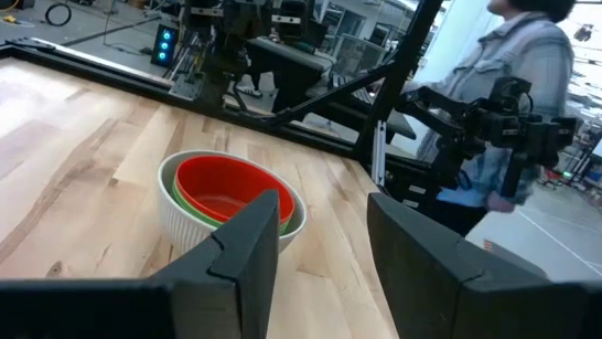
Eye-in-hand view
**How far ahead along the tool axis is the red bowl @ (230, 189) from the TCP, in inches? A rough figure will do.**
roughly 11 in

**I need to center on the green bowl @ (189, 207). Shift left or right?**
left

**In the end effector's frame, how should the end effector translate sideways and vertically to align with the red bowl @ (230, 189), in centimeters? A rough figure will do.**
8 cm to the left, 13 cm down

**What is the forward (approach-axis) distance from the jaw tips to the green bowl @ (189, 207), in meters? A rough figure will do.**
roughly 0.17 m

